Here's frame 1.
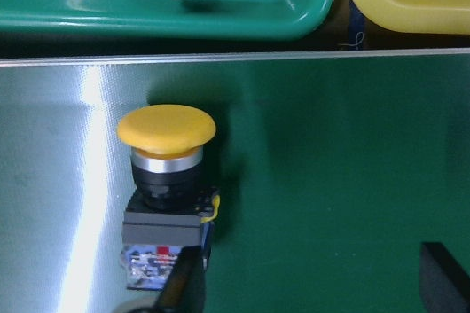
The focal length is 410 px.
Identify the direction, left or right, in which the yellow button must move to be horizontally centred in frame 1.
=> right
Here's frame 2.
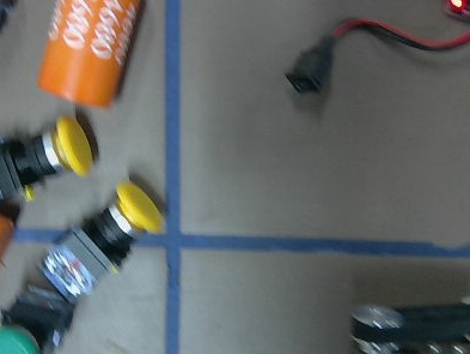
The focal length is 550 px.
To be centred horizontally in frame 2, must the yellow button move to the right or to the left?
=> right
